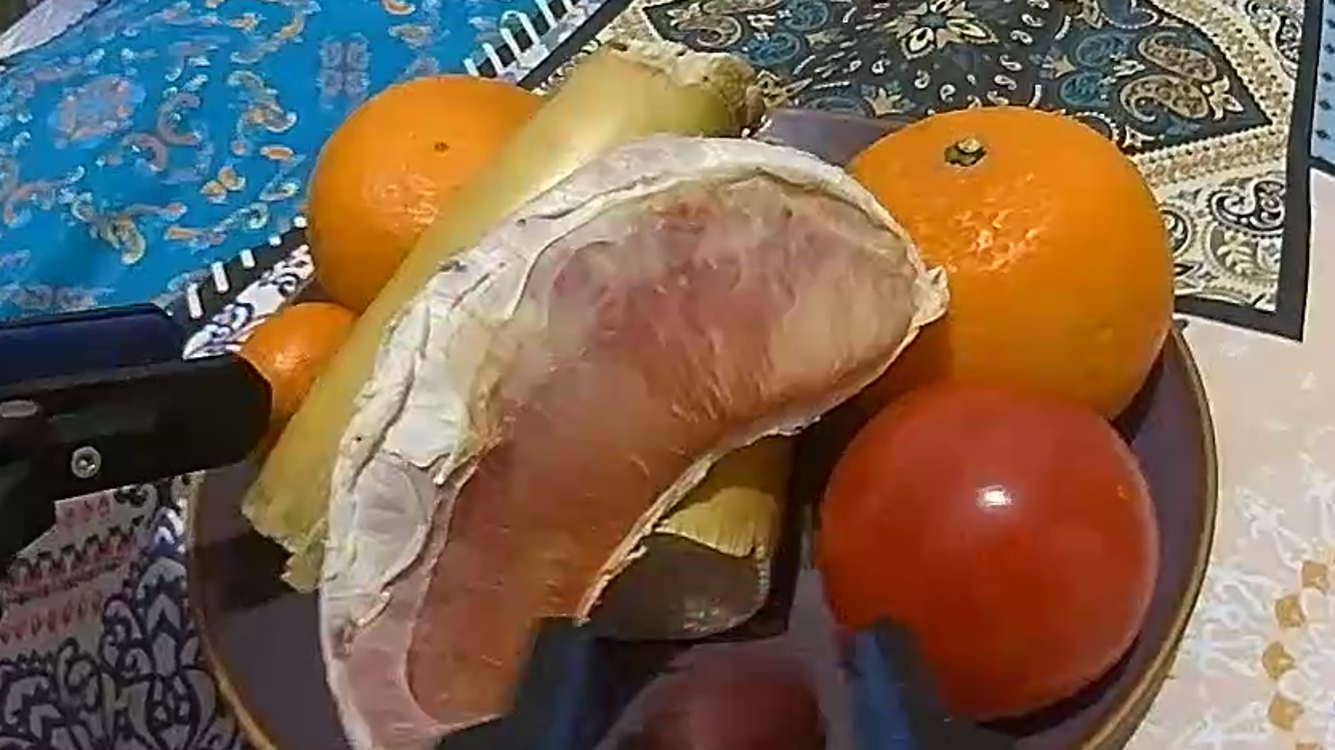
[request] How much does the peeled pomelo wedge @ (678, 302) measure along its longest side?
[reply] 9.3 cm
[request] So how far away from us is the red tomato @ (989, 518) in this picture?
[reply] 12.2 cm
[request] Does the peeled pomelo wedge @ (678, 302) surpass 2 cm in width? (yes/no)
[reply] Yes
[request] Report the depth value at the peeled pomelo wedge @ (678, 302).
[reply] 13.0 cm
